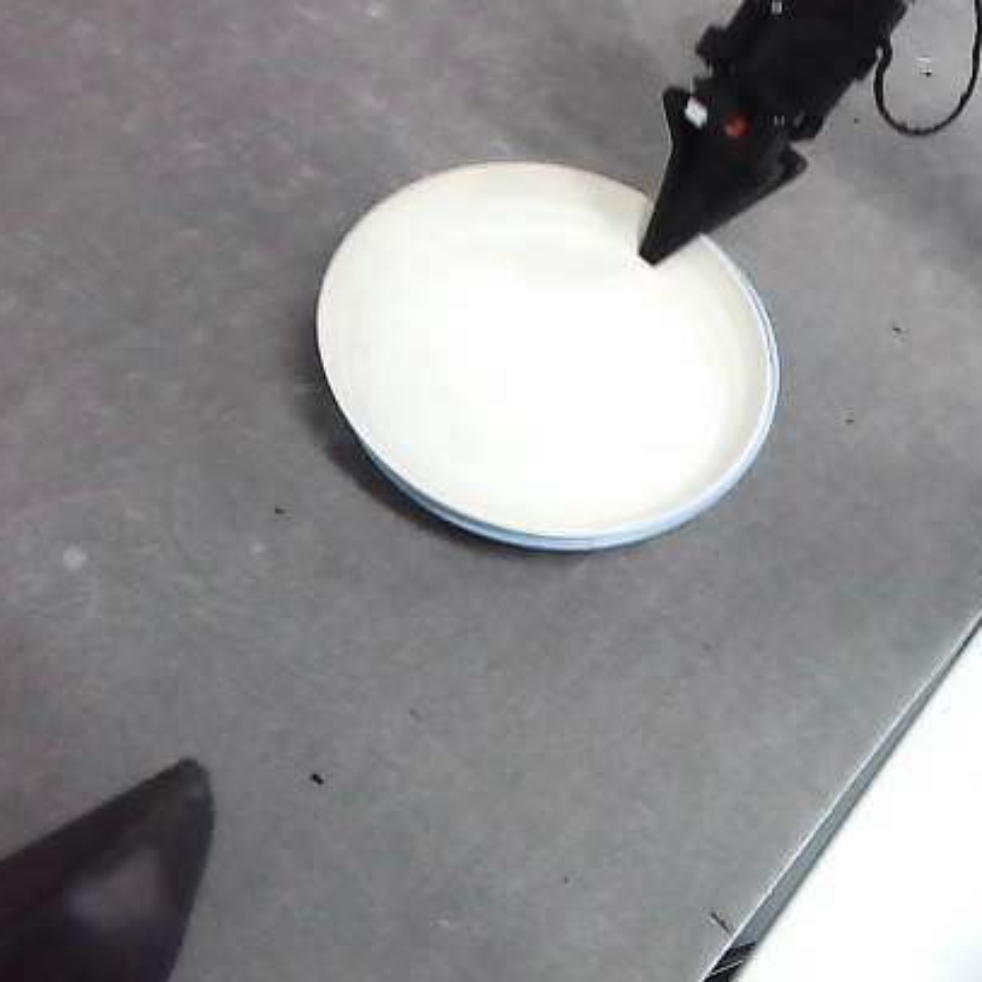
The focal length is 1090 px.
Operator: pointing line of jaws within 0.03 m of the white plate at (568, 394)
(yes/no)
Robot: no
Operator: What forward distance along the approach axis separates the fingertips from the white plate at (568, 394)? Answer in m. Answer in a sentence.
Robot: The remaining forward travel before the fingers are even with the white plate at (568, 394) is 0.409 m.
